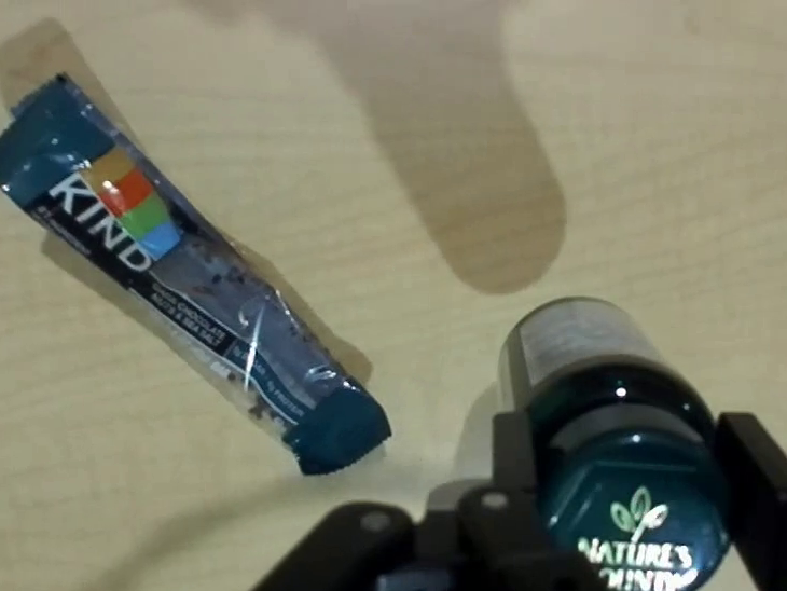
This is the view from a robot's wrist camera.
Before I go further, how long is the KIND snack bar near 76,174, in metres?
It's about 0.154 m long.
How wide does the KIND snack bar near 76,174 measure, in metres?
Somewhere near 0.040 m.
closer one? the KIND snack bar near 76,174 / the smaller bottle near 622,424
The smaller bottle.
